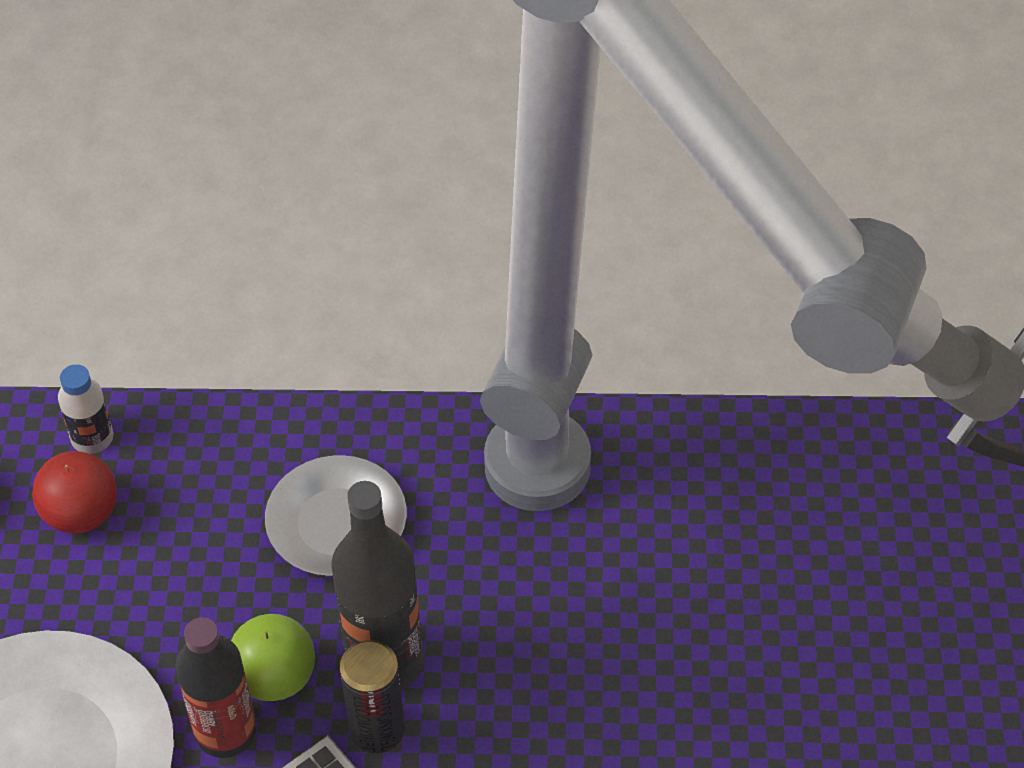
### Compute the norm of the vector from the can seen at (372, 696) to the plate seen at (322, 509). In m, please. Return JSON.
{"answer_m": 0.31}

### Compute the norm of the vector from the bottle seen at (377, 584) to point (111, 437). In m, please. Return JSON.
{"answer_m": 0.47}

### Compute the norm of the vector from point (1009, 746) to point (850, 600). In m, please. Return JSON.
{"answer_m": 0.21}

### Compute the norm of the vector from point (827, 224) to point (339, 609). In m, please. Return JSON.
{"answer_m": 0.65}

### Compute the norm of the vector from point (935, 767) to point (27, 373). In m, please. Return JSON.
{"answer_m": 1.79}

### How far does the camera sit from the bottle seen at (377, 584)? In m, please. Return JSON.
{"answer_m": 2.09}

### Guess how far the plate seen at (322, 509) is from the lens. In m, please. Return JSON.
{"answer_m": 2.37}

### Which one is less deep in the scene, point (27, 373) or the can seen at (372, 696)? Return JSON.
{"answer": "can seen at (372, 696)"}

